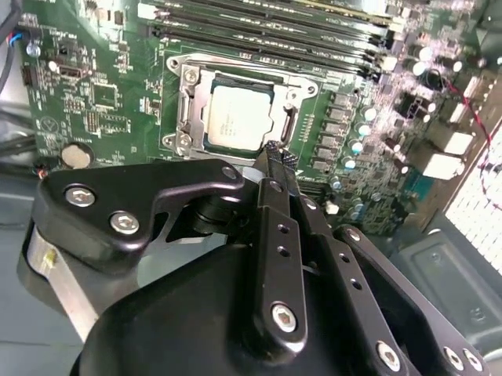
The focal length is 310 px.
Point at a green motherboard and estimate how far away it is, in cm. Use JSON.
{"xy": [133, 81], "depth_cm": 20.8}
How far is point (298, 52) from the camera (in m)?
0.200
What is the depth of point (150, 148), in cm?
23.4
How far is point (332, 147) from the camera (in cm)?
23.9
